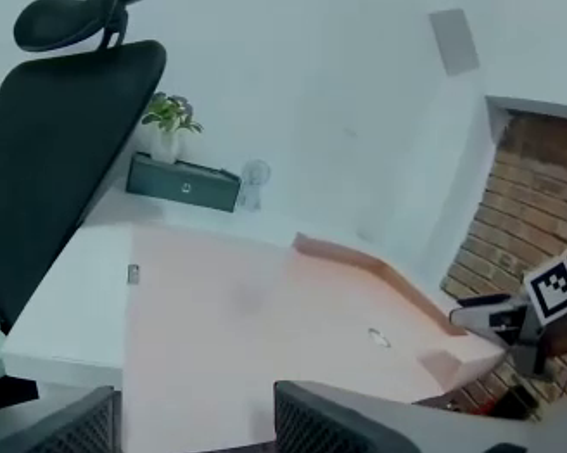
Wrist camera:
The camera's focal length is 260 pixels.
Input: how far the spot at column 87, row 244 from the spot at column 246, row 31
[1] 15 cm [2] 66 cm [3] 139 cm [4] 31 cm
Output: [2] 66 cm
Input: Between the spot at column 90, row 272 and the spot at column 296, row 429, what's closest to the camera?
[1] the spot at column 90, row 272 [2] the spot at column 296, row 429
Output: [2] the spot at column 296, row 429
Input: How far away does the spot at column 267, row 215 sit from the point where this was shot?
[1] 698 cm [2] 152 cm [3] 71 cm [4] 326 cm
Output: [3] 71 cm
